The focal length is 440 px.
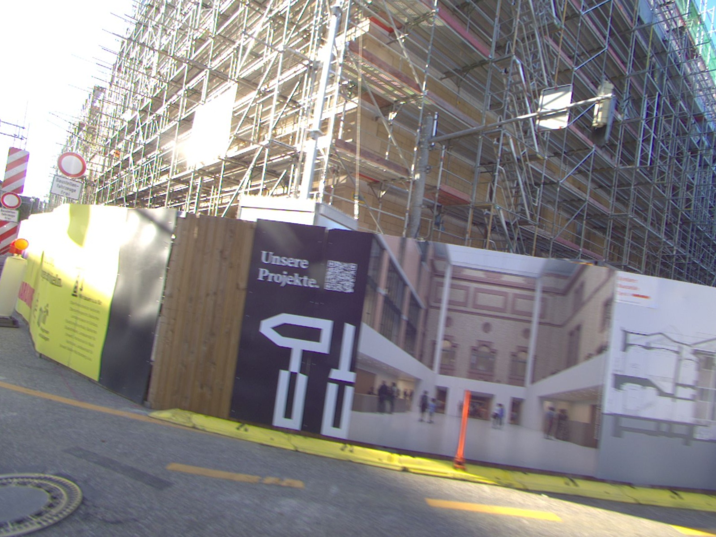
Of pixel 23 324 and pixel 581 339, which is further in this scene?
pixel 23 324

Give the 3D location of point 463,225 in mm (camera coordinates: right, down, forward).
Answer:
(3650, -1435, 15237)

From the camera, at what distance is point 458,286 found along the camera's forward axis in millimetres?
4290

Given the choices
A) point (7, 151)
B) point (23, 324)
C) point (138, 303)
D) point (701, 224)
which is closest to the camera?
point (138, 303)

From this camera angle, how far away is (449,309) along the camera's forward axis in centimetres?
430

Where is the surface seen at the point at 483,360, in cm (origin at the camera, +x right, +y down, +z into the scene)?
(122, 85, 421)

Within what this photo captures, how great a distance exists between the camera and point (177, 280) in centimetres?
466

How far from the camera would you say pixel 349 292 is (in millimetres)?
4353

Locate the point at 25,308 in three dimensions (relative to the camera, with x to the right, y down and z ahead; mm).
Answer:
(-6253, 738, 8490)

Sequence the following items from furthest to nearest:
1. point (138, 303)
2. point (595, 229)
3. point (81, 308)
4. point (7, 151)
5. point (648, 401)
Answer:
point (595, 229) > point (7, 151) > point (81, 308) > point (138, 303) > point (648, 401)

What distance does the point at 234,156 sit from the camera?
38.1ft

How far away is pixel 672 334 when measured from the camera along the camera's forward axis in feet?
14.1

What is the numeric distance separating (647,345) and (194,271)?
461 centimetres

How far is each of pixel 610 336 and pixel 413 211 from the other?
6947 mm

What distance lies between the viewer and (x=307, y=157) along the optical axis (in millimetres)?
5205

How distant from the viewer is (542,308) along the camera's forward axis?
426 cm

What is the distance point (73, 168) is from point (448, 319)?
1056cm

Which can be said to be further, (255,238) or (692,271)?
(692,271)

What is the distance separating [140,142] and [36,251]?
17.3 m

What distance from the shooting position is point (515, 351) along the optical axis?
13.9ft

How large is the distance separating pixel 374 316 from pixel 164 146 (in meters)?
18.7

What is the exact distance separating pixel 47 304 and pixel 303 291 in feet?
12.8

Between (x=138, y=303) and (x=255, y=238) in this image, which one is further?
(x=138, y=303)
